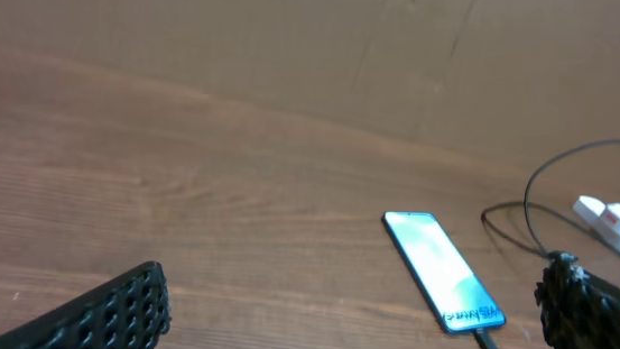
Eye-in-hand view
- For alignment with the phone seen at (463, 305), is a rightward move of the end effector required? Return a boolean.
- True
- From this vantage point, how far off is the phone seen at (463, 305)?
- 35.2 cm
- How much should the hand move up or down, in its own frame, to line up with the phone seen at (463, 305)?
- 21.6 cm down
